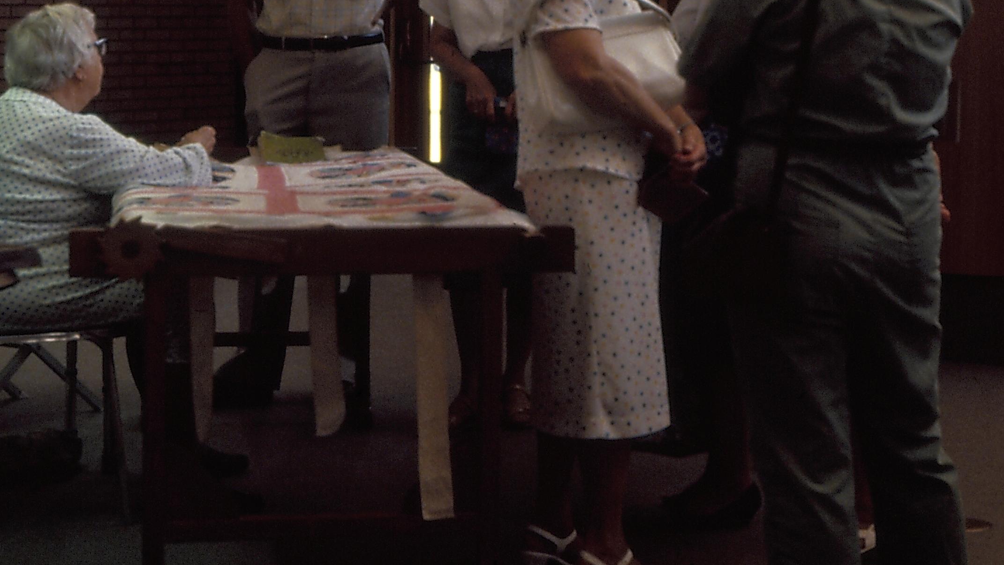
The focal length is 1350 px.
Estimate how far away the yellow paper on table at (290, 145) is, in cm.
370.1
